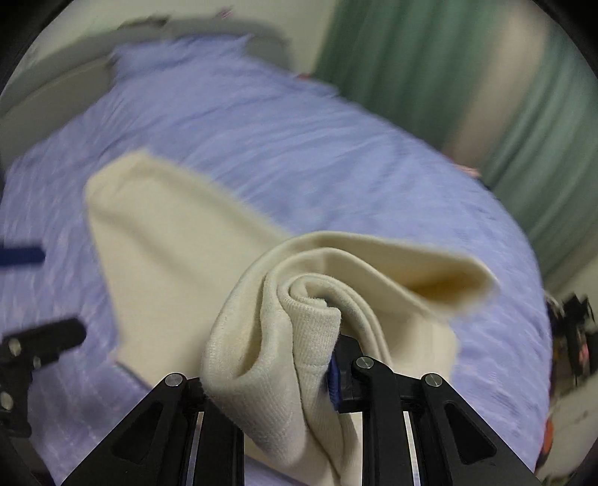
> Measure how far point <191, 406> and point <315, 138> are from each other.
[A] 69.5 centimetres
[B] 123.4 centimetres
A
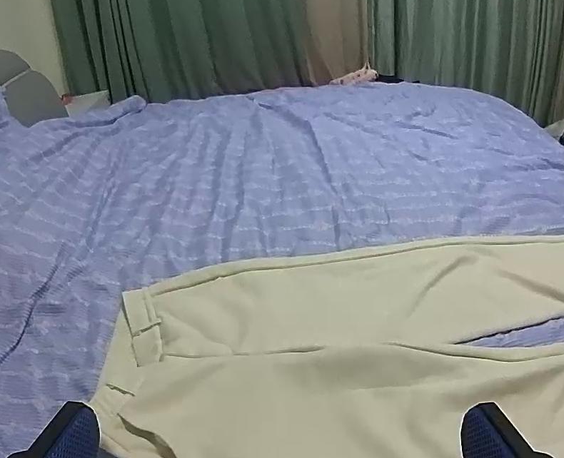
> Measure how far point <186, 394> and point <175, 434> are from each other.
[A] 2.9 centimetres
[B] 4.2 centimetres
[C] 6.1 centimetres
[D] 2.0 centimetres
C
